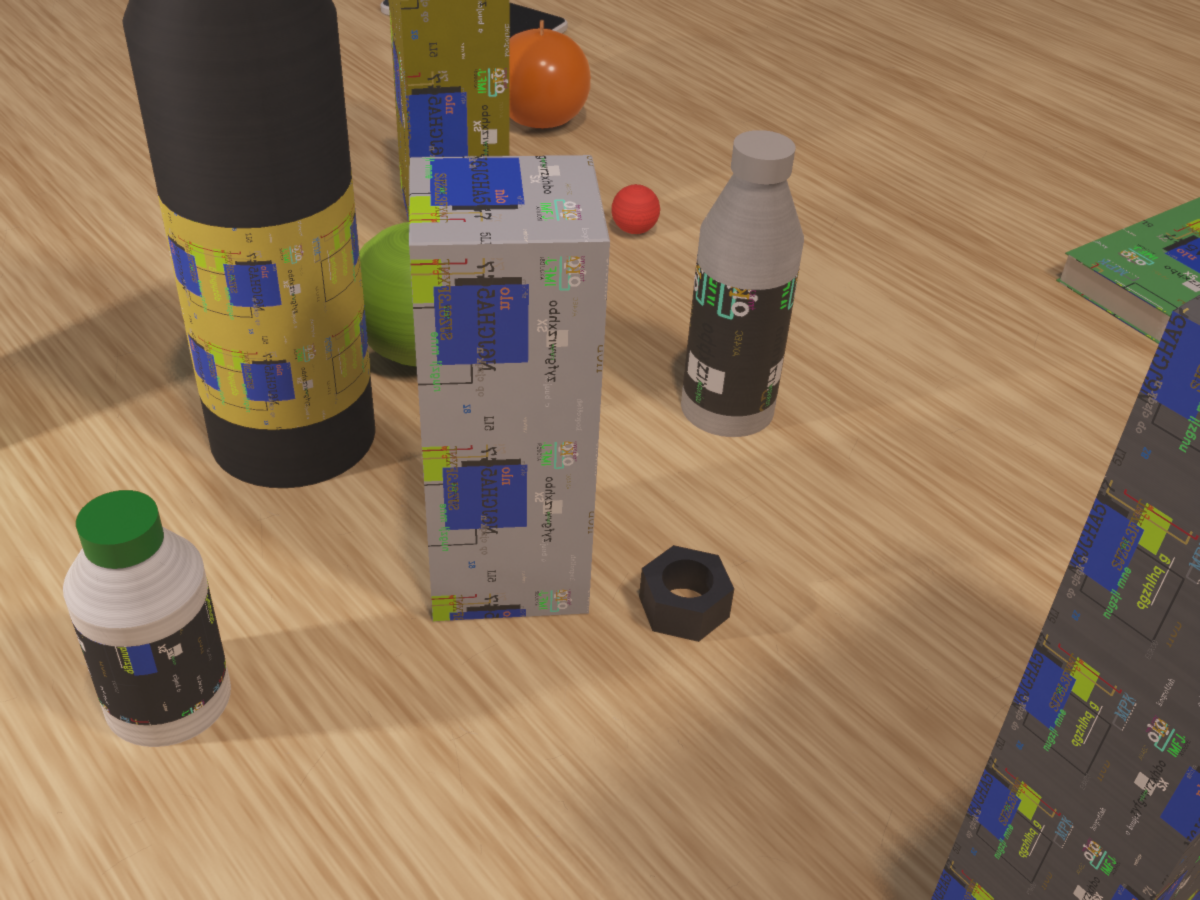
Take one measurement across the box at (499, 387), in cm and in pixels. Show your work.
Physical span ≈ 7.3 cm
Edges: (418, 389), (601, 386)
Span in pixels = sqrt((601 - 418)^2 + (389 - 386)^2) = 183 px
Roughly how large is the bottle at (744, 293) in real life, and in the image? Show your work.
Physical span ≈ 16.8 cm
Edges: (729, 436), (763, 130)
Span in pixels = sqrt((763 - 729)^2 + (436 - 130)^2) = 308 px
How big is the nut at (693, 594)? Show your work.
Physical span ≈ 4.3 cm
Edges: (640, 583), (731, 603)
Span in pixels = sqrt((731 - 640)^2 + (603 - 583)^2) = 93 px
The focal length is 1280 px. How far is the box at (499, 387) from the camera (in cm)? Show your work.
Depth = focal length * physical span / span in pixels = 1280 * 7.3 / 183 = 51.1 cm
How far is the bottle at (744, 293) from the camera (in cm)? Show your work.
Depth = focal length * physical span / span in pixels = 1280 * 16.8 / 308 = 69.8 cm
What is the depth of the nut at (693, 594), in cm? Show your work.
Depth = focal length * physical span / span in pixels = 1280 * 4.3 / 93 = 59.2 cm
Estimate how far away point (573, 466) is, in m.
0.543
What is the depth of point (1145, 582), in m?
0.319
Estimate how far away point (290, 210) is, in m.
0.561
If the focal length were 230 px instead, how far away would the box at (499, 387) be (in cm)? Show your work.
Depth = focal length * physical span / span in pixels = 230 * 7.3 / 183 = 9.2 cm
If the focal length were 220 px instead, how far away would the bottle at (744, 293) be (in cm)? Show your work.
Depth = focal length * physical span / span in pixels = 220 * 16.8 / 308 = 12.0 cm
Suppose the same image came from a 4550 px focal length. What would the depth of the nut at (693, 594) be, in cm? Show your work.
Depth = focal length * physical span / span in pixels = 4550 * 4.3 / 93 = 210.4 cm
